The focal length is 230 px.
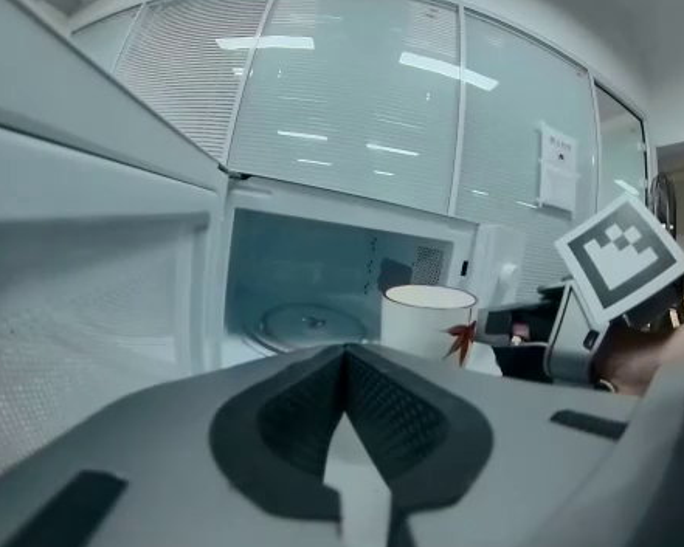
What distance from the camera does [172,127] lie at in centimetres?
7.3

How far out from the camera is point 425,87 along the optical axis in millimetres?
865

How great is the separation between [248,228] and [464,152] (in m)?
1.04

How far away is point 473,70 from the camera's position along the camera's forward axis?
0.84 metres

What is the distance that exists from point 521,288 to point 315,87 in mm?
1484

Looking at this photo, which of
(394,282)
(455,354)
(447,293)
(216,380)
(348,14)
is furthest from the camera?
(348,14)

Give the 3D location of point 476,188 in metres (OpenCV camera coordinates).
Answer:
(0.654, -0.391, 0.981)

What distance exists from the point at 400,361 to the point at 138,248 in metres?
0.13

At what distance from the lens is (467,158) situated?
0.95 metres

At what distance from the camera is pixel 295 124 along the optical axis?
2.986 ft

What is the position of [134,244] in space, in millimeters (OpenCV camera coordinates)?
(-95, -10, 86)

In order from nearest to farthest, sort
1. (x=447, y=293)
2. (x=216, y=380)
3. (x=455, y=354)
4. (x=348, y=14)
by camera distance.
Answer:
(x=216, y=380)
(x=455, y=354)
(x=447, y=293)
(x=348, y=14)

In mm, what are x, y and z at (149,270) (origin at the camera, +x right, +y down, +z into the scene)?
(-103, 2, 106)

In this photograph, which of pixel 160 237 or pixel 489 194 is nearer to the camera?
pixel 160 237

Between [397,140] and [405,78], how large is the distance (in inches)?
13.24

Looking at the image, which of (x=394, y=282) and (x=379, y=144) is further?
(x=379, y=144)

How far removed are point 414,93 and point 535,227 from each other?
94.4cm

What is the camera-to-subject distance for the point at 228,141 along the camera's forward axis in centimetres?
92.5

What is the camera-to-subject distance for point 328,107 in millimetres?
892

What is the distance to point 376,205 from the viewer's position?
0.25m

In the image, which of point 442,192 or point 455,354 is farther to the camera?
point 442,192

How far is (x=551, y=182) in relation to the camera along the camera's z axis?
38.24 inches

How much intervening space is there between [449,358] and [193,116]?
4.546ft
